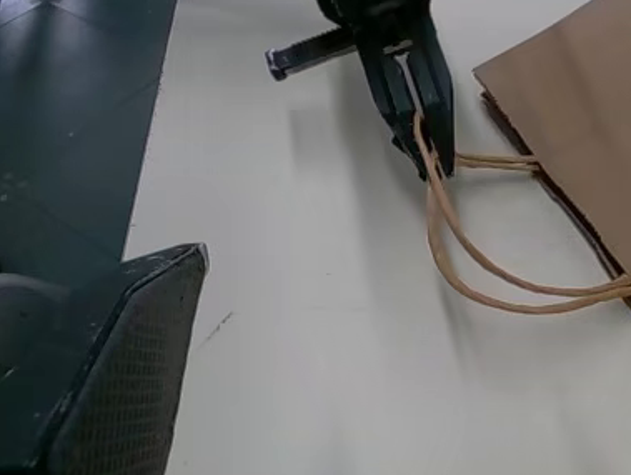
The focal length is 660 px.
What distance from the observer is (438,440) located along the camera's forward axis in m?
0.24

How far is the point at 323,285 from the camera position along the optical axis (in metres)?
0.28

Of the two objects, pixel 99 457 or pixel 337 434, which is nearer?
pixel 99 457

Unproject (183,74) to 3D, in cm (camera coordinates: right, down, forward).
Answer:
(-7.2, -9.0, 36.2)

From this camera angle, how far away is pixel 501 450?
0.23 meters

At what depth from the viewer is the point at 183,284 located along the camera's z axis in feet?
0.32

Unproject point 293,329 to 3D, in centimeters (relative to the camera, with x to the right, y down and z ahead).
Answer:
(-0.8, 3.6, 26.6)

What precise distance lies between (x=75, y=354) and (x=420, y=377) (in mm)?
197

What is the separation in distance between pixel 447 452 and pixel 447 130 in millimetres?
122

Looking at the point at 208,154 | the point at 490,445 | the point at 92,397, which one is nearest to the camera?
the point at 92,397

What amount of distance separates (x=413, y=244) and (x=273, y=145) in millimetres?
89

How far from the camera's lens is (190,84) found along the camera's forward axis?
35.6 centimetres

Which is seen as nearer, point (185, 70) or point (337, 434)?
point (337, 434)

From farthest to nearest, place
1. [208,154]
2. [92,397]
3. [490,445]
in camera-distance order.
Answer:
1. [208,154]
2. [490,445]
3. [92,397]

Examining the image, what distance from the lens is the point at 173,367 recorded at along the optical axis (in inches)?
3.60

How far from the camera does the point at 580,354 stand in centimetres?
25.4

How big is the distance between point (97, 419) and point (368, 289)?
0.699 feet

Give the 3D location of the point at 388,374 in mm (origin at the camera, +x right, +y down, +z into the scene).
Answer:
(28, 52, 253)

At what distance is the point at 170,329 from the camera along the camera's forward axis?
8.9 centimetres

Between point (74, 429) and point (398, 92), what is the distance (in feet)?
0.73

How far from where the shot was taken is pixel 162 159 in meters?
0.33

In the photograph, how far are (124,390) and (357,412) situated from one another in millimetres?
181
